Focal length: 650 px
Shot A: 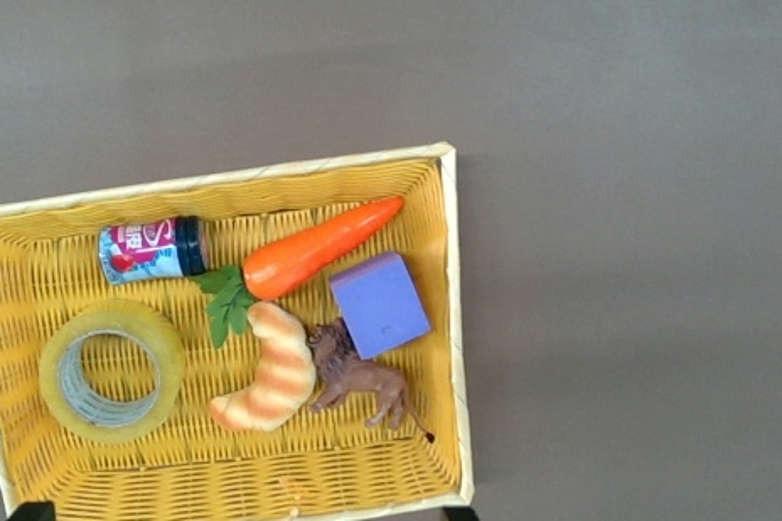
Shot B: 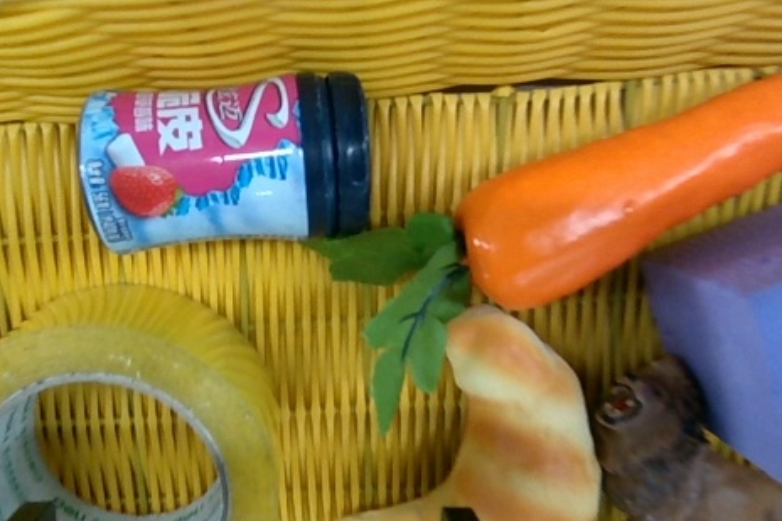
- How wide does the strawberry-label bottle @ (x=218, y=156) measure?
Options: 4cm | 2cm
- 4cm
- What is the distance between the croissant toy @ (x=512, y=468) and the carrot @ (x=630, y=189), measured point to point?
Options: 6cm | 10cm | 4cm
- 10cm
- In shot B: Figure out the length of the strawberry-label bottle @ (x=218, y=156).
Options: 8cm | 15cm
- 8cm
